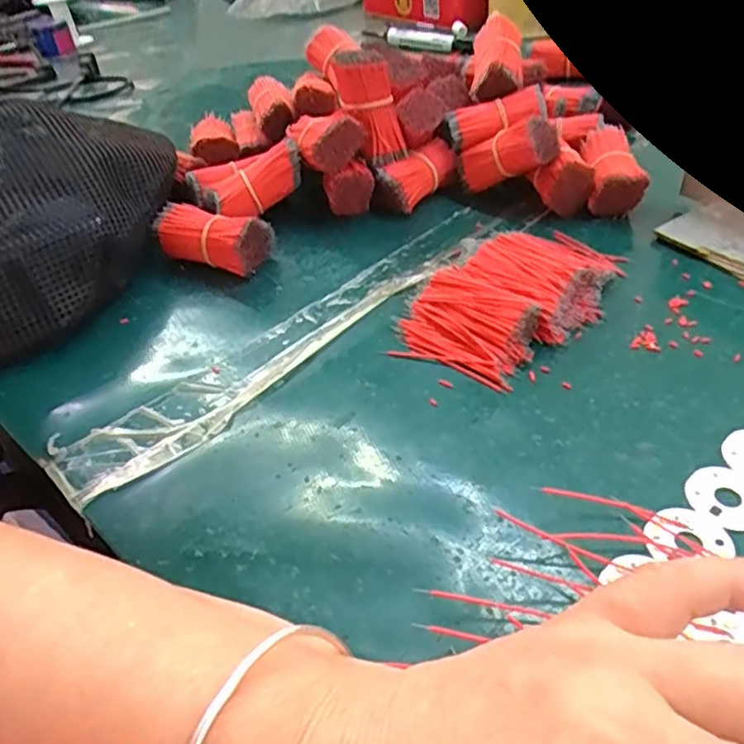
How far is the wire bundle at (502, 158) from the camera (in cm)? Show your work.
Opposite edges: (461, 177), (557, 131)
True size ≈ 7.3 cm
Size in pixels = √((557 − 461)² + (177 − 131)²) = 106 px
Focal length ≈ 650 px
Distance from the camera = focal length × true size / size in pixels = 650 × 7.3 / 106 = 44.8 cm
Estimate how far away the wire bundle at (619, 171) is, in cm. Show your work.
Opposite edges: (613, 125), (613, 217)
True size ≈ 6.4 cm
Size in pixels = 217 − 125 = 92 px
Distance from the camera = focal length × true size / size in pixels = 650 × 6.4 / 92 = 45.2 cm
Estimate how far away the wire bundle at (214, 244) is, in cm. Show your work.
Opposite edges: (155, 223), (270, 253)
True size ≈ 7.7 cm
Size in pixels = √((270 − 155)² + (253 − 223)²) = 119 px
Distance from the camera = focal length × true size / size in pixels = 650 × 7.7 / 119 = 42.1 cm
